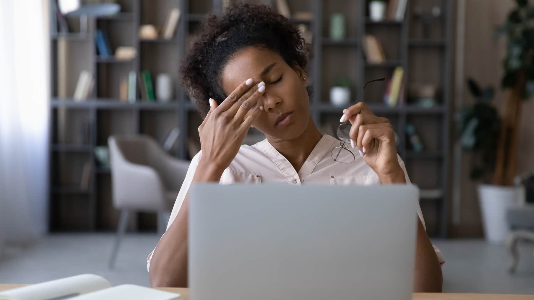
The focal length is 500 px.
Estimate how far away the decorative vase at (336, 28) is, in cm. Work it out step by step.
Opposite edges: (337, 12), (337, 40)
Real size ≈ 24.2 cm
Size in pixels = 40 - 12 = 28 px
Distance from the camera = focal length * real size / size in pixels = 500 * 24.2 / 28 = 432.1 cm
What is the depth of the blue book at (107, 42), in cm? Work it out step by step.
Opposite edges: (103, 30), (110, 56)
Real size ≈ 23.2 cm
Size in pixels = sqrt((110 - 103)^2 + (56 - 30)^2) = 27 px
Distance from the camera = focal length * real size / size in pixels = 500 * 23.2 / 27 = 429.6 cm
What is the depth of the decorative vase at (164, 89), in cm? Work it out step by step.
Opposite edges: (164, 73), (164, 101)
Real size ≈ 24.8 cm
Size in pixels = 101 - 73 = 28 px
Distance from the camera = focal length * real size / size in pixels = 500 * 24.8 / 28 = 442.9 cm
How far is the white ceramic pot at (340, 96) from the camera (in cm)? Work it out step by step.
Opposite edges: (329, 96), (350, 96)
Real size ≈ 18.3 cm
Size in pixels = 350 - 329 = 21 px
Distance from the camera = focal length * real size / size in pixels = 500 * 18.3 / 21 = 435.7 cm
